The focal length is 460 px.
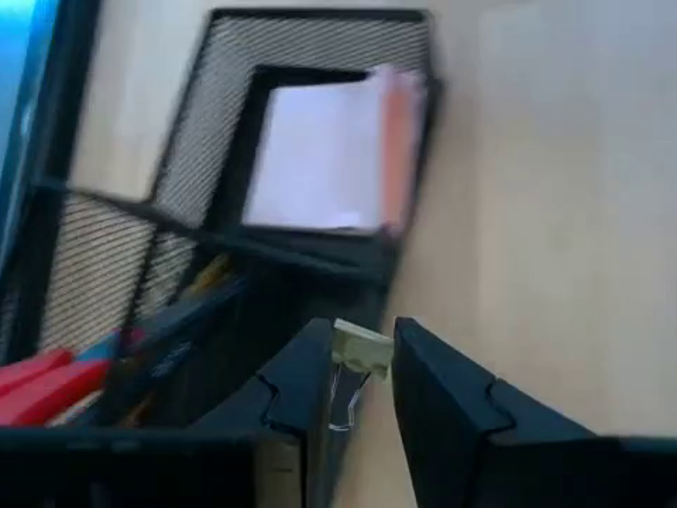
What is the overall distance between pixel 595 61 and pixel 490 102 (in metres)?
0.045

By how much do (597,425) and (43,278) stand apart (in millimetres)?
280

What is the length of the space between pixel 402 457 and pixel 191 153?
16.1 cm

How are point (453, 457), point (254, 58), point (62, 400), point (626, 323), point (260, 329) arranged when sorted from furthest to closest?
point (254, 58), point (260, 329), point (626, 323), point (62, 400), point (453, 457)

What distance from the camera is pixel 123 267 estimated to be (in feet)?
0.809

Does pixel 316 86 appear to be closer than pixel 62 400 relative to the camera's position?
No

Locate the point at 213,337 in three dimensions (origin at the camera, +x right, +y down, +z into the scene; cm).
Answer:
(-5.5, 3.7, 19.8)

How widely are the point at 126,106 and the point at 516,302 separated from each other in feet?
0.821

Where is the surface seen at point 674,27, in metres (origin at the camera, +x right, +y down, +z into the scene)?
(0.138, -0.093, 0.193)

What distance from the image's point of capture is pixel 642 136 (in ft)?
0.613

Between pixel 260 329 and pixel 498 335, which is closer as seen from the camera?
pixel 498 335

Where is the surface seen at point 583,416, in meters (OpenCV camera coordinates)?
(0.087, 0.058, 0.164)

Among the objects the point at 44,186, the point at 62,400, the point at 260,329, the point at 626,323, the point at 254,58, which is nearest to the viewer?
the point at 62,400

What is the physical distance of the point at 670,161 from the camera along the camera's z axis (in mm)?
182

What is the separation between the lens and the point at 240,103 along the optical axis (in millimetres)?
231

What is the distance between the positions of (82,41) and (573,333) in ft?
1.082

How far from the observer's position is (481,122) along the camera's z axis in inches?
8.20

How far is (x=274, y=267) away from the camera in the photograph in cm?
20.5

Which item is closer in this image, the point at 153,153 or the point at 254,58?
the point at 254,58

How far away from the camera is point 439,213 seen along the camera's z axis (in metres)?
0.202

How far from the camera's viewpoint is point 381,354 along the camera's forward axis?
0.099m

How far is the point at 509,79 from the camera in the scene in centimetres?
20.9
